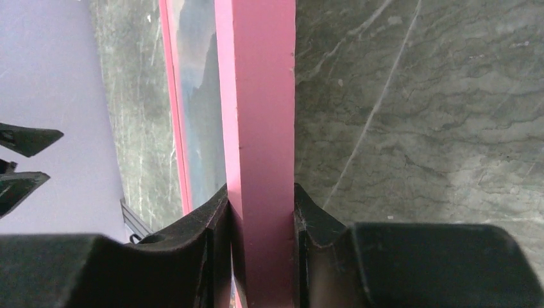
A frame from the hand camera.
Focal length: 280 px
I need to know whether the pink-sided rail @ (254,22) is less than 6.8 cm from the hand's fingertips.
Answer:
No.
